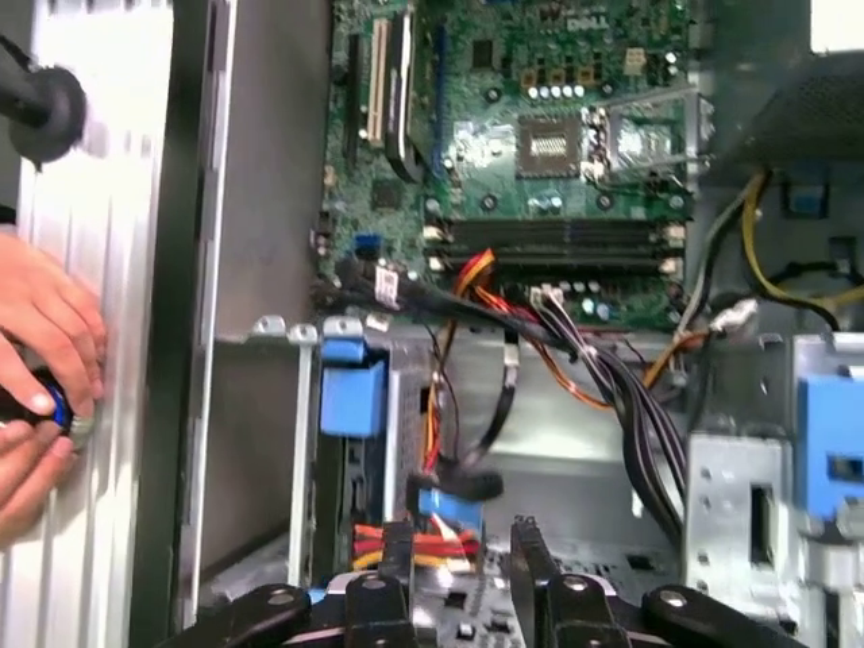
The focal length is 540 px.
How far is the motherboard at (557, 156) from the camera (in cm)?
35.9
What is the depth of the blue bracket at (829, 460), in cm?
17.6
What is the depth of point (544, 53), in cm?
35.6
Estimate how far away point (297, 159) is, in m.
0.348
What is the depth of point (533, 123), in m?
0.354
